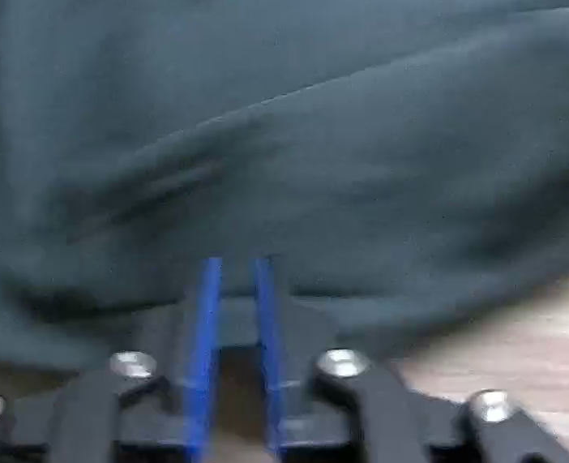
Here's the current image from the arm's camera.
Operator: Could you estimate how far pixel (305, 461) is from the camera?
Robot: ~0.074 metres
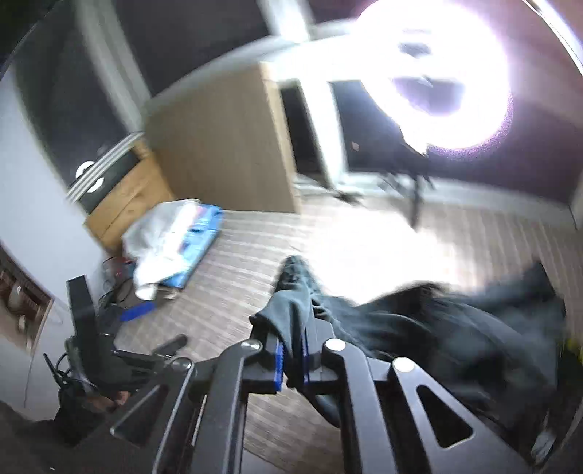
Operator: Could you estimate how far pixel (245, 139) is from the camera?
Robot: ~0.501 metres
